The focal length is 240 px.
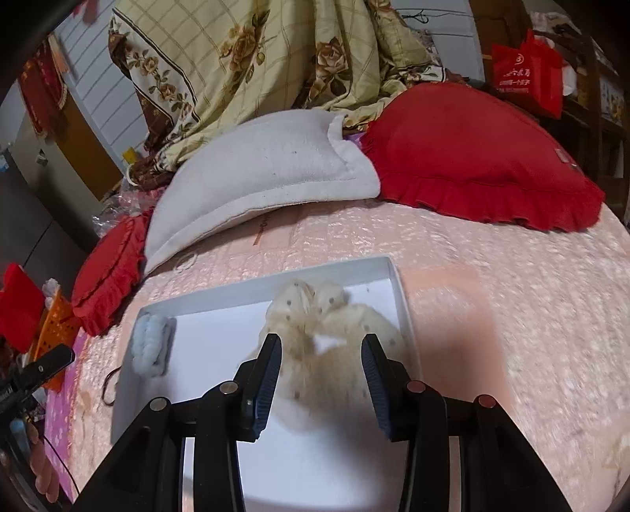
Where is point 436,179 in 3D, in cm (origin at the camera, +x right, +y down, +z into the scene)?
(14.3, -12.0, 24.9)

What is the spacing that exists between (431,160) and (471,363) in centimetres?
23.1

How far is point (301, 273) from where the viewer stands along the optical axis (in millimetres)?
220

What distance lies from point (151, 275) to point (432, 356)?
432 millimetres

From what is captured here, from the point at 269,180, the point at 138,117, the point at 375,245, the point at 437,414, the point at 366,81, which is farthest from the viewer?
the point at 138,117

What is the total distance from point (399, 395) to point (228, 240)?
0.335 metres

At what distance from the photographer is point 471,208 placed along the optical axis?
224mm

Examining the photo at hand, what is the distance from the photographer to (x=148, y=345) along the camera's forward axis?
0.769 ft

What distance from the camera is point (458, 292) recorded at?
0.188 meters

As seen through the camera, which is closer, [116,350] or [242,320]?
[242,320]

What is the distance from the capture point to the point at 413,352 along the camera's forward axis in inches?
5.77

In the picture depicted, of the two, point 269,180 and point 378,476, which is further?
point 269,180

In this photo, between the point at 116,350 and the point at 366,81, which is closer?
the point at 116,350

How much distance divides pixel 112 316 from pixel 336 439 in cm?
41.9

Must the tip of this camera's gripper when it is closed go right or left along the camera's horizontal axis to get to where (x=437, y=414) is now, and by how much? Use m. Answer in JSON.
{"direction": "right", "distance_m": 0.037}

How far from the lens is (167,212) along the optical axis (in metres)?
0.324

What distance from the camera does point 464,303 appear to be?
0.591 ft

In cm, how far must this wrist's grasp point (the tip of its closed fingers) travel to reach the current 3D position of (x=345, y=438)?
8.6

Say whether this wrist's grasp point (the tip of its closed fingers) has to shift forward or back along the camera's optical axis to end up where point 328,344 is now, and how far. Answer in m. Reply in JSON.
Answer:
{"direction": "forward", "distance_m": 0.044}

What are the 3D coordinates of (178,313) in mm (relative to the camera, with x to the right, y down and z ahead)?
(-185, 45, 284)

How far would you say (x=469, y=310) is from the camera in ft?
0.575

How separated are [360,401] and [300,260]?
165 mm

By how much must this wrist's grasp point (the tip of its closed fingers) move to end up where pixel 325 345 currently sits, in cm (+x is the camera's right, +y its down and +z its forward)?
(0.5, 1.2, 4.4)

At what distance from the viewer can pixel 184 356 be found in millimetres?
245

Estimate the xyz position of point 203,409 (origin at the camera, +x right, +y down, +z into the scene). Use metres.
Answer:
(-0.037, 0.043, 0.066)

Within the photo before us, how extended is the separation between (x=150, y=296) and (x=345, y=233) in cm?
32.6

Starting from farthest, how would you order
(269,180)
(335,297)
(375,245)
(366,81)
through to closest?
(366,81)
(269,180)
(375,245)
(335,297)
